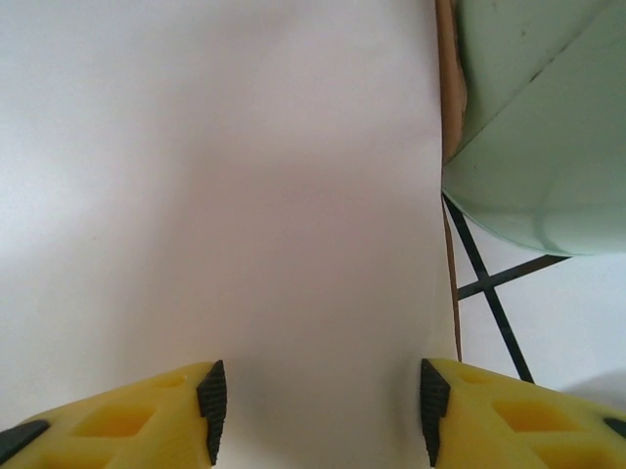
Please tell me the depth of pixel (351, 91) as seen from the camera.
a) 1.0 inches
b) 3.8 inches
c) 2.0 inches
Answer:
b) 3.8 inches
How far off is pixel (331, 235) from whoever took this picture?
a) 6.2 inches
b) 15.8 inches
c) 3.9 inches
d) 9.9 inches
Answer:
c) 3.9 inches
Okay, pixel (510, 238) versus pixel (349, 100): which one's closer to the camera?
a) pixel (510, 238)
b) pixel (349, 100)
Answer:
b) pixel (349, 100)
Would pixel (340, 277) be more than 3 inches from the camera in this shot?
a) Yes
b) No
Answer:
a) Yes
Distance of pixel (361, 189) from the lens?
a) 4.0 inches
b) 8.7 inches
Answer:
a) 4.0 inches
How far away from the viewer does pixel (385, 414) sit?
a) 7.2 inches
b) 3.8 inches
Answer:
b) 3.8 inches
